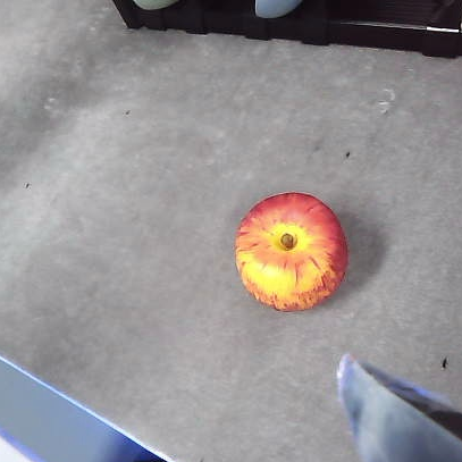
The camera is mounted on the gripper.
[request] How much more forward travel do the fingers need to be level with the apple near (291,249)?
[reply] It's 17.2 cm.
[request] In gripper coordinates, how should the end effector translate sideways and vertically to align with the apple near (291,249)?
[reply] The gripper should go 7.4 cm right and 2.6 cm down.
